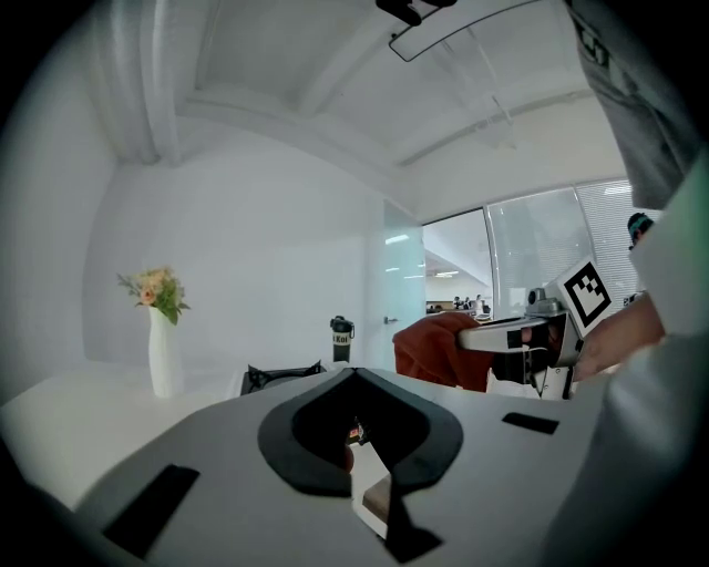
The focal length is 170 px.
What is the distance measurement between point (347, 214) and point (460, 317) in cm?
153.4

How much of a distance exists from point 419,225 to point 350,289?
5.246 feet

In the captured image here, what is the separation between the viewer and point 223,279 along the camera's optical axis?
35.41 inches

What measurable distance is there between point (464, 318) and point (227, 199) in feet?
4.575

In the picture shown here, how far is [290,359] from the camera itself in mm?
1119

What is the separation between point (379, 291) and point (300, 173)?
4.437 ft

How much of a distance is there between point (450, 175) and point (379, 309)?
6.878 feet

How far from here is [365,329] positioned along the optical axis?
5.133 feet

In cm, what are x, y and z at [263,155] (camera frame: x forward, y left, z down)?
(106.8, 73.9, -106.0)

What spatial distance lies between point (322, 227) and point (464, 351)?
137.8cm

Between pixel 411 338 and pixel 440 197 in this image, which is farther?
pixel 440 197

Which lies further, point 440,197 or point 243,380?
point 440,197

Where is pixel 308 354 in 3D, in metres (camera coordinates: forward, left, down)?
(1.207, 0.344, 0.547)

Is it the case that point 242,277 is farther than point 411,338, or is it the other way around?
point 242,277

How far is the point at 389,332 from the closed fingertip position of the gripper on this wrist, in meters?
1.748

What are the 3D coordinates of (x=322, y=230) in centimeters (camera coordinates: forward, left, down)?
(136.2, 25.6, -45.4)

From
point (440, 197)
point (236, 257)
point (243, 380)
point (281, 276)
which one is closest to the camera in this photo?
point (243, 380)

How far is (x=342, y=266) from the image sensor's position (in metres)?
1.463

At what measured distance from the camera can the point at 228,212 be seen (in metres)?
0.924

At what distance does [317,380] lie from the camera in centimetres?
8.9

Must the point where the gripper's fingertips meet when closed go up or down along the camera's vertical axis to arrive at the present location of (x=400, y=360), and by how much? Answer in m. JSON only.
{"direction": "down", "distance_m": 0.056}

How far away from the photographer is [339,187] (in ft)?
4.963

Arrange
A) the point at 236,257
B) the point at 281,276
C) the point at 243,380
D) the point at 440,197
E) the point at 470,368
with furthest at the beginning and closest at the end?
the point at 440,197 → the point at 281,276 → the point at 236,257 → the point at 243,380 → the point at 470,368

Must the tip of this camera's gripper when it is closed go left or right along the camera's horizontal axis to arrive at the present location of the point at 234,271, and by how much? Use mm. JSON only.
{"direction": "left", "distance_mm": 776}

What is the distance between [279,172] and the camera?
1.154 metres

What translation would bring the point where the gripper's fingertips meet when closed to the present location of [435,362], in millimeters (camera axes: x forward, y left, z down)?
(70, -93, 42)

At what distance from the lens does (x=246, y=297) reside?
0.983 m
